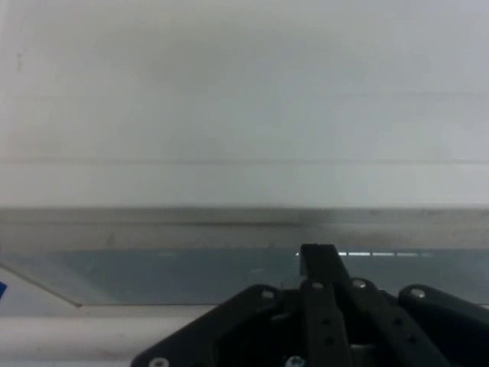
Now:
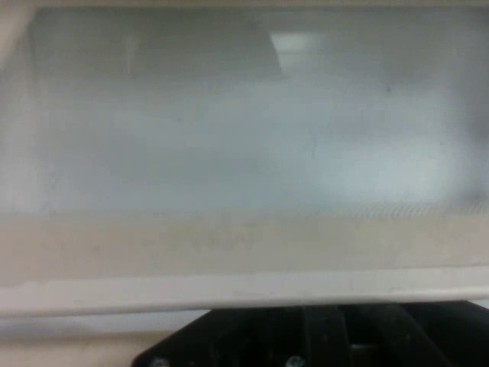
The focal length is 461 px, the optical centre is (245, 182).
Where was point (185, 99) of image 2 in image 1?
out of view
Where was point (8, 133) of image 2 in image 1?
out of view
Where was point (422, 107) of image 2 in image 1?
out of view
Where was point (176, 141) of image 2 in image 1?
out of view
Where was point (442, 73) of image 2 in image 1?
out of view
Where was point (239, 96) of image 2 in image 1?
out of view
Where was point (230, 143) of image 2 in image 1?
out of view
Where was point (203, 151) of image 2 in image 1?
out of view
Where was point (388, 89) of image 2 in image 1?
out of view
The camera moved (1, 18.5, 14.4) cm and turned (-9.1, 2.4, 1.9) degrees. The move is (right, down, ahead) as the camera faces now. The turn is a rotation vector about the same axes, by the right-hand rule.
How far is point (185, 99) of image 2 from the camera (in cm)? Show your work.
In image 1: out of view, so can't triangulate
Depth by eye: about 33.0 cm
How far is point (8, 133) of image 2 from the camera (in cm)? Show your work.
In image 1: out of view, so can't triangulate
Depth by eye: about 31.9 cm
